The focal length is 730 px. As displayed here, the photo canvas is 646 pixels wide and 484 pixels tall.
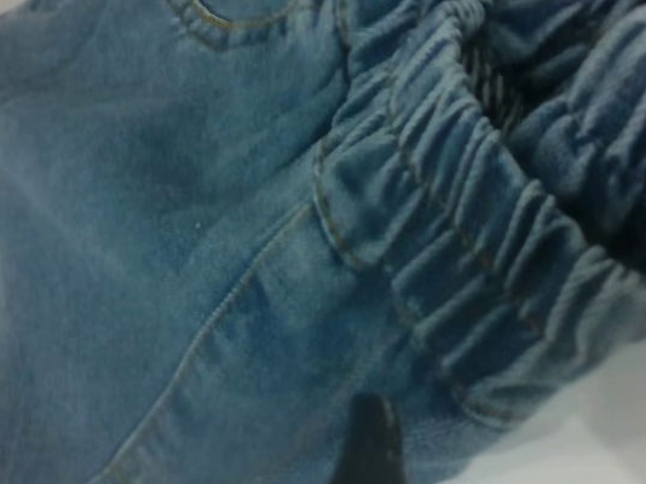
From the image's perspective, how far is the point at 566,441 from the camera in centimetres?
20.5

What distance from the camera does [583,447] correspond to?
0.662ft

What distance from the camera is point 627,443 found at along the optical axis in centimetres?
19.4

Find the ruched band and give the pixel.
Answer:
(488, 254)

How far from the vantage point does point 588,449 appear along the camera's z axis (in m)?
0.201

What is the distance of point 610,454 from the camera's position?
0.197 m
